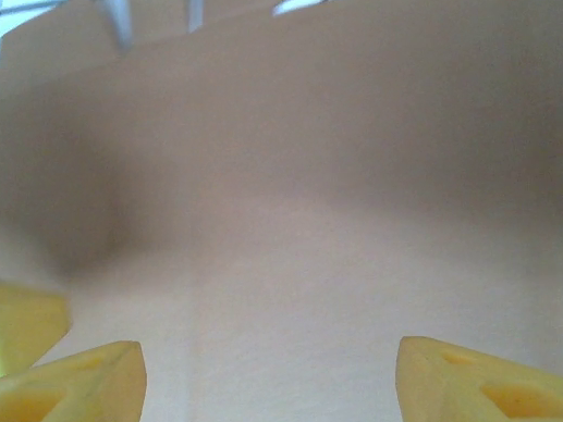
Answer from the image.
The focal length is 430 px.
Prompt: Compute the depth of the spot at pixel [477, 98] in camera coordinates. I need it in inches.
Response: 6.9

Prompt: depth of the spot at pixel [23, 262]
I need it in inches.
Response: 11.2

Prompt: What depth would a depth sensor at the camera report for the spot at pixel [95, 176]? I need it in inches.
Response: 10.4

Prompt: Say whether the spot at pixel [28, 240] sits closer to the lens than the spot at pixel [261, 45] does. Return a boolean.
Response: false

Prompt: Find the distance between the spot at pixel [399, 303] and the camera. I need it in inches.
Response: 7.0

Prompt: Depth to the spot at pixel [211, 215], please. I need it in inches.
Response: 8.8

